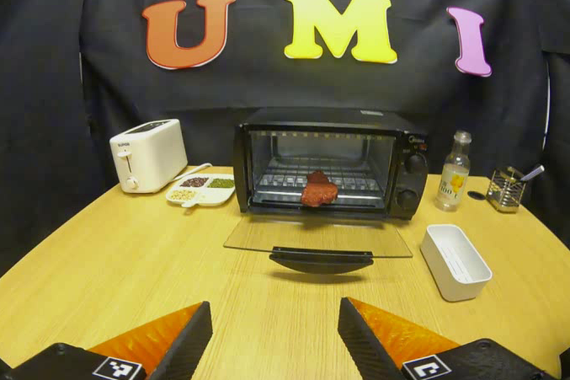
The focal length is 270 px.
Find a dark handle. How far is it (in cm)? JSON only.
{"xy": [319, 259], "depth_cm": 31.6}
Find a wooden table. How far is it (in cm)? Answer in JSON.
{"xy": [214, 288], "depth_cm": 32.3}
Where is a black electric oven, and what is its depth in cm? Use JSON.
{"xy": [331, 157], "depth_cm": 64.1}
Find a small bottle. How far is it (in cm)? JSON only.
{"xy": [453, 172], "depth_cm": 44.2}
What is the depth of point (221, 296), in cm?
31.1
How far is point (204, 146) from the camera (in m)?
0.751
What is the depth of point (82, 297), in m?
0.275
